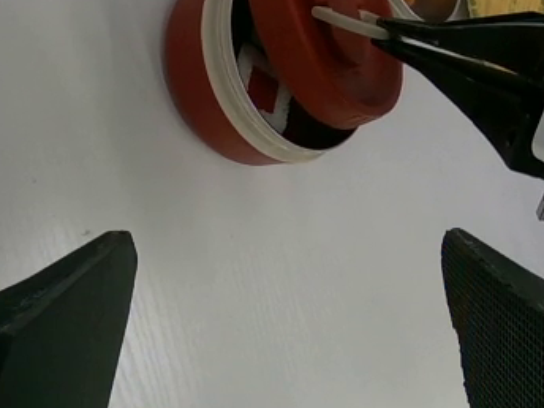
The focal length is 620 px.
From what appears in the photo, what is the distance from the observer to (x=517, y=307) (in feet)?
0.327

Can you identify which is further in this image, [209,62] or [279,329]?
[279,329]

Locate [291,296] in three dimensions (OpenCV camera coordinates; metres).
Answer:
(0.012, 0.055, 0.377)

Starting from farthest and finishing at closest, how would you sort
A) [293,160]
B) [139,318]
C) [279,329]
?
[279,329] > [293,160] > [139,318]

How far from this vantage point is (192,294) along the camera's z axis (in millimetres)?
326

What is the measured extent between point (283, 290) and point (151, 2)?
180mm

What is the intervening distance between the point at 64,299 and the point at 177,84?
0.220 m

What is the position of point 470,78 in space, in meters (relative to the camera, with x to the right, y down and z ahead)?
(0.083, -0.053, 0.254)

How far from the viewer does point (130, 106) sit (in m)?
0.305

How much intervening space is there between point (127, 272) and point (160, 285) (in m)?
0.170

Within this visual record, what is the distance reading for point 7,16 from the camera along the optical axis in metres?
0.264

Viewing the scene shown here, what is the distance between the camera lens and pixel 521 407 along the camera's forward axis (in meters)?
0.100

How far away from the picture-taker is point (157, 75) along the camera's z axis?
317 millimetres

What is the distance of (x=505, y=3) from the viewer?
1.969ft

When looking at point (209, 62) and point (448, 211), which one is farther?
point (448, 211)

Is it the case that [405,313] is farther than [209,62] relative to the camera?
Yes

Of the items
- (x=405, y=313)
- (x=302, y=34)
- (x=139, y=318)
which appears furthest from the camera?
(x=405, y=313)

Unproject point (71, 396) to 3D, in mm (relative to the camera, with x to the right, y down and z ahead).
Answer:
(-35, 34, 110)

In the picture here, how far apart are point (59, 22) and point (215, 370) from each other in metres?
0.193

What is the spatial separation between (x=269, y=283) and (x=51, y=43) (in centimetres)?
17.8

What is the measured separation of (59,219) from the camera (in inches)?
10.89

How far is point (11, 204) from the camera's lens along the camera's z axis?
26.2 centimetres

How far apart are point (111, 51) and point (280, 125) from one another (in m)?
0.095
